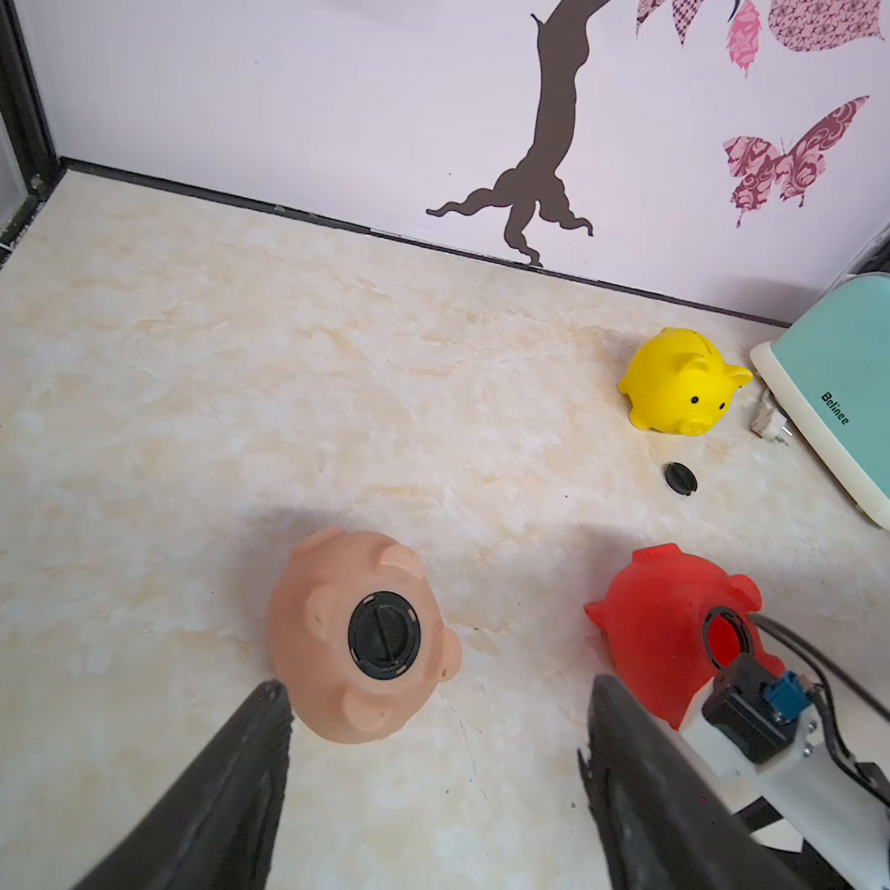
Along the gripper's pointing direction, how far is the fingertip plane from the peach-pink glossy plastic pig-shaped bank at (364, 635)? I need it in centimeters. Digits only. 13.8
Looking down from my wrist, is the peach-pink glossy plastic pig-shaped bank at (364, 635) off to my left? Yes
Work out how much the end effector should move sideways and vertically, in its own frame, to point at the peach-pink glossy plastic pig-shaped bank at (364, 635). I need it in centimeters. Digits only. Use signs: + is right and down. [-3.8, 13.6]
